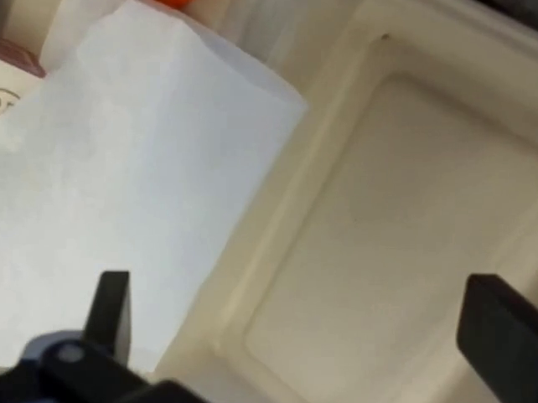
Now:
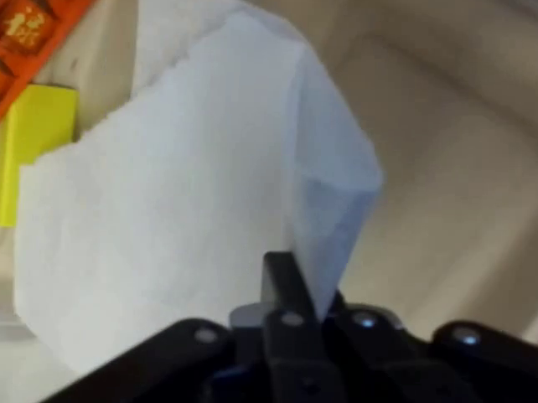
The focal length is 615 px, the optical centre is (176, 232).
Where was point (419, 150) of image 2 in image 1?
[450, 179]
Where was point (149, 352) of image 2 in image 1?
on the gripper
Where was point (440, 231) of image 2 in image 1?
[474, 255]
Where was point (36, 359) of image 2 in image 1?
hidden
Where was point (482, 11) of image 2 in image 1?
[506, 56]
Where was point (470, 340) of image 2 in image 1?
on the gripper
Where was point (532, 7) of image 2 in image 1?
out of view
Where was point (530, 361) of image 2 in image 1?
on the gripper
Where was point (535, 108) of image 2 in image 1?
out of view
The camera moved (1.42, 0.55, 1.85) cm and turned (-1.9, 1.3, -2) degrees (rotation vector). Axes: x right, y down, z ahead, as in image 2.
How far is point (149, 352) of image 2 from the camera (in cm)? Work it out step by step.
Match in image 1: it moves with the camera, so can't triangulate
Depth by eye ≈ 11.4 cm
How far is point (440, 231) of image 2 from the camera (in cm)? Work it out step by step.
Match in image 1: (474, 255)
Lens distortion: small
Corrected for the turn = (474, 255) rotated by (1.9, -1.3, 2) degrees = (456, 244)
Shift in x = 456 - 440 = 16 px
Pixels from centre = 456 - 176 = 280 px
Depth = (focal length * move right - pixels from centre * move ahead) / shift = (615 * 1.42 - 280 * 1.85) / 16 = (873.3 - 518) / 16 = 355.3 / 16 = 22.2 cm
